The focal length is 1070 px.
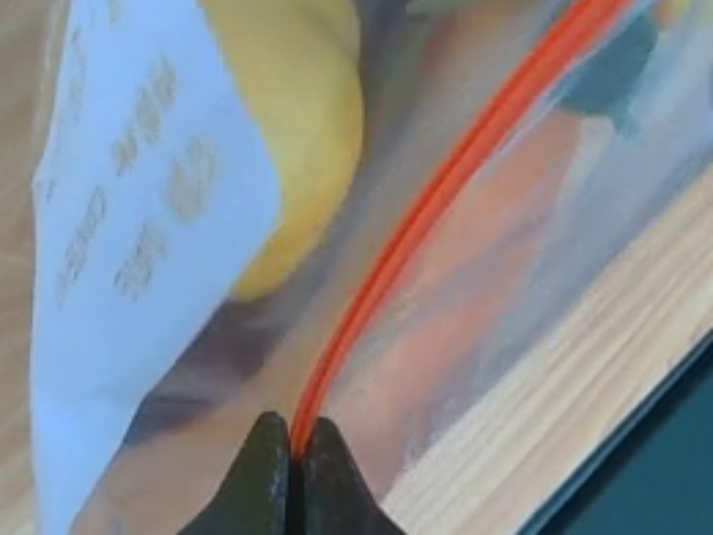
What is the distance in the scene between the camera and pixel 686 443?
0.367 metres

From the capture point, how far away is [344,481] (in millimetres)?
119

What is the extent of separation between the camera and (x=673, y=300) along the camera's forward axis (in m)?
0.367

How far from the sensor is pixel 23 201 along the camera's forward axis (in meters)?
0.283

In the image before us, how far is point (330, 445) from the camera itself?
13.3 centimetres

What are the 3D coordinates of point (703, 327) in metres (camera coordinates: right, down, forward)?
(0.119, 0.021, 0.372)

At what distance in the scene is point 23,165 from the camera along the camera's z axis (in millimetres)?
283

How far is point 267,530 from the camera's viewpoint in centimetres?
10.2

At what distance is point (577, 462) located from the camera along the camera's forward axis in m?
0.352

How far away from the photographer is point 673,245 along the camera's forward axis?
1.204 feet
